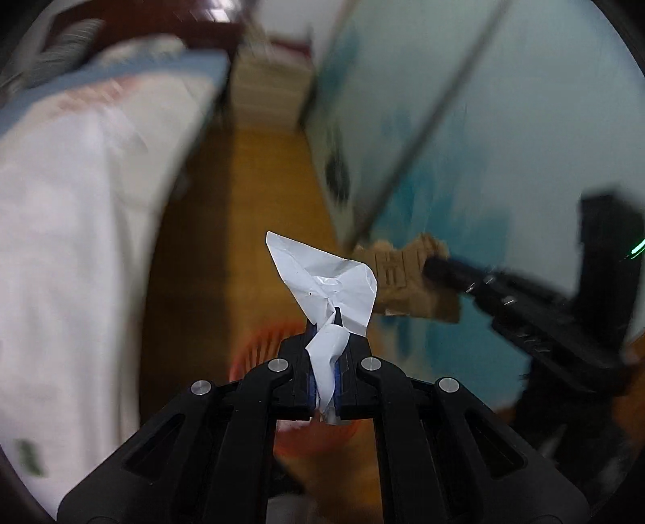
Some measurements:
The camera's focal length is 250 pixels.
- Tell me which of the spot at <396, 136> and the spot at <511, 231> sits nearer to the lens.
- The spot at <511, 231>.
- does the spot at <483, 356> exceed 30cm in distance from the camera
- Yep.
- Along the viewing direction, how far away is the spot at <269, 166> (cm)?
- Approximately 125.4cm.
